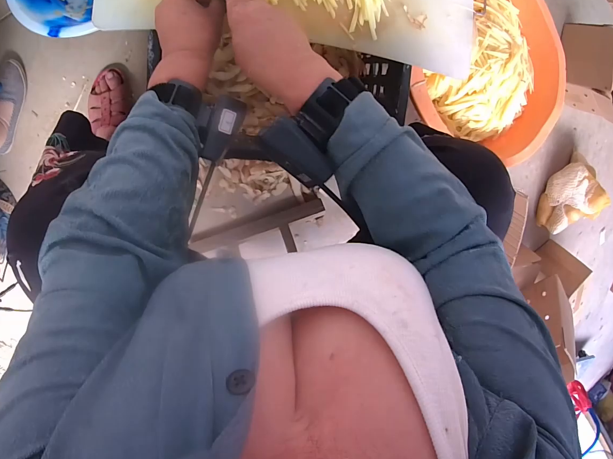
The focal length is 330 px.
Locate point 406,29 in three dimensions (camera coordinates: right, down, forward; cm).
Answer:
(16.1, -27.6, 39.3)

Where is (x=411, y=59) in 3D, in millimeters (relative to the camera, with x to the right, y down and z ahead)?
(166, -238, 416)

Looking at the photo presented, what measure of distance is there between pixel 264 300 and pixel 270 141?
0.434ft

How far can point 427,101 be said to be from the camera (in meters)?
0.529

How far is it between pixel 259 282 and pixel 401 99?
1.237 feet

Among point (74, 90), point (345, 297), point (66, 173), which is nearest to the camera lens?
point (345, 297)

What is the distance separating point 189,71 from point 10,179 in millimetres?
668

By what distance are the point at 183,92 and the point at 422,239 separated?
249 millimetres

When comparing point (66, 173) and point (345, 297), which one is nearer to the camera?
point (345, 297)

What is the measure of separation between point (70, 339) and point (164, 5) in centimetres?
33.2

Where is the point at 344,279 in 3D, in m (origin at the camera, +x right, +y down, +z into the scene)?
(0.026, 0.032, 0.215)

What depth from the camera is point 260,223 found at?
748mm

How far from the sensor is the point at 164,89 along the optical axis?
0.851 ft

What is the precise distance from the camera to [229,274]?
0.213 metres

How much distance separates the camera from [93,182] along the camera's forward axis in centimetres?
23.6

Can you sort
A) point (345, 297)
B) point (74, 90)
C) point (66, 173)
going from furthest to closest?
point (74, 90), point (66, 173), point (345, 297)

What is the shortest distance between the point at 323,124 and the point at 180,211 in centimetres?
14.3

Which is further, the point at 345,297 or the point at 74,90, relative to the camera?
the point at 74,90

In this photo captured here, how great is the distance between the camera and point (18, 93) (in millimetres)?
470

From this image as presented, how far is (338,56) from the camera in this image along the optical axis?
53.1 centimetres

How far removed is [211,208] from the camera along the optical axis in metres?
0.731

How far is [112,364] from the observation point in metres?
0.144
